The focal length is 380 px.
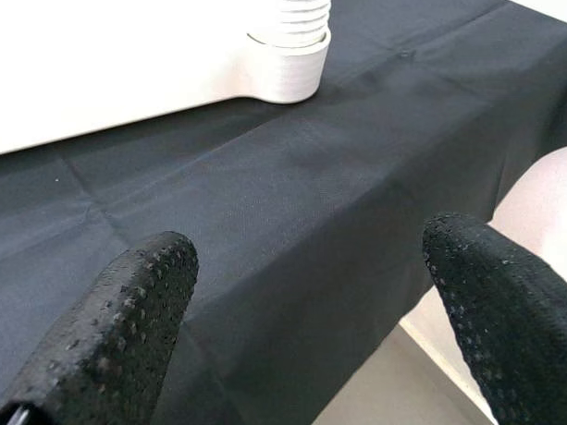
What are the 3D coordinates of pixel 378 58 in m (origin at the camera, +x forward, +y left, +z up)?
(0.319, -0.080, 0.132)

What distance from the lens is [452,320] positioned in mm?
87

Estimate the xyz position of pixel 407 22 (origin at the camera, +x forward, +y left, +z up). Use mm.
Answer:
(364, -120, 186)

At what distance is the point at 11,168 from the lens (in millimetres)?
220

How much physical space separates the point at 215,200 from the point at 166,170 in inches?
1.49

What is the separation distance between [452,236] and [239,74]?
8.24 inches

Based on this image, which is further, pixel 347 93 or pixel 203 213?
pixel 347 93

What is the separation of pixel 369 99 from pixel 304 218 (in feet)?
0.414

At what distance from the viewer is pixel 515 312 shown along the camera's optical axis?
6.6 centimetres

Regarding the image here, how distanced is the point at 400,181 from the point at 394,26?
201 mm

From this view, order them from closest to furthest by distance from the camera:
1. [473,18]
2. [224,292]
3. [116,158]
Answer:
1. [224,292]
2. [116,158]
3. [473,18]

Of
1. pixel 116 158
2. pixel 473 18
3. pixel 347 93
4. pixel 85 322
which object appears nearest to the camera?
pixel 85 322

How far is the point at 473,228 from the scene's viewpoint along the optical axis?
86mm

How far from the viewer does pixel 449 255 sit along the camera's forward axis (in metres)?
0.088

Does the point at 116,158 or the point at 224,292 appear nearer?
the point at 224,292

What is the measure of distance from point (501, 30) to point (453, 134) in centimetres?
17.2

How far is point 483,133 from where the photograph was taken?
283mm

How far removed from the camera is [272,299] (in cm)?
18.9

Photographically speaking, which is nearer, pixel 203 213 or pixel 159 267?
pixel 159 267

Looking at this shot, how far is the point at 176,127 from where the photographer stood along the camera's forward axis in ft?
0.820

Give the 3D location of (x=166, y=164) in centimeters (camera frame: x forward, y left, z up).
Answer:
(22.8, 7.2, 2.9)

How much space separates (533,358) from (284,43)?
0.723 feet

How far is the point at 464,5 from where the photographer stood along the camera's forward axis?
0.390 meters
